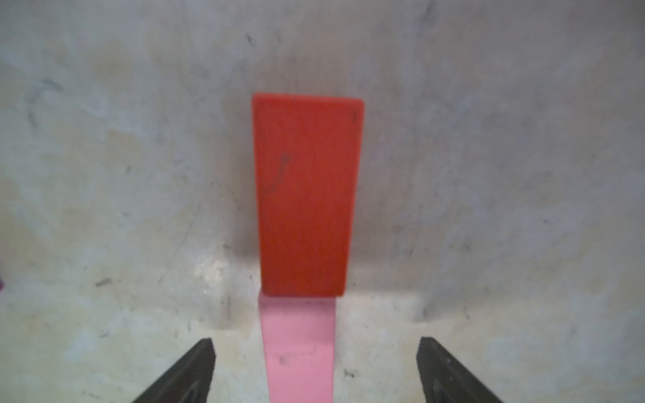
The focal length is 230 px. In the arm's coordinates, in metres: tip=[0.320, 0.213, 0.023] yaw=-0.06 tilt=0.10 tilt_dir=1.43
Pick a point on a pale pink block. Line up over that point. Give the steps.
Pale pink block: pixel (299, 321)
Going straight down, the gripper lands at: (320, 339)
Offset right in the picture ≈ -0.008 m
Offset up in the picture ≈ 0.016 m
Picture right, in the arm's axes = (cos(yaw), sin(yaw)) = (cos(-0.06), sin(-0.06)) = (0.998, -0.060)
Picture up, in the arm's axes = (-sin(yaw), cos(yaw)) = (0.060, 0.998)
Move = offset right × picture right + offset up × picture up = -0.008 × (0.998, -0.060) + 0.016 × (0.060, 0.998) = (-0.007, 0.016) m
Goal = tip + move = (0.320, 0.213) + (-0.007, 0.016) = (0.313, 0.229) m
Distance to move = √((-0.007)² + 0.016²) = 0.017 m
Lined up to begin with (within 0.02 m)? 0.017 < 0.02, so yes
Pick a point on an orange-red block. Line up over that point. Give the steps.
Orange-red block: pixel (303, 254)
Going straight down, the gripper lands at: (320, 339)
Offset right in the picture ≈ -0.006 m
Offset up in the picture ≈ 0.043 m
Picture right, in the arm's axes = (cos(yaw), sin(yaw)) = (cos(-0.06), sin(-0.06)) = (0.998, -0.060)
Picture up, in the arm's axes = (-sin(yaw), cos(yaw)) = (0.060, 0.998)
Move = offset right × picture right + offset up × picture up = -0.006 × (0.998, -0.060) + 0.043 × (0.060, 0.998) = (-0.003, 0.043) m
Goal = tip + move = (0.320, 0.213) + (-0.003, 0.043) = (0.317, 0.256) m
Distance to move = √((-0.003)² + 0.043²) = 0.043 m
Lined up to begin with (within 0.02 m)? 0.043 ≥ 0.02, so no
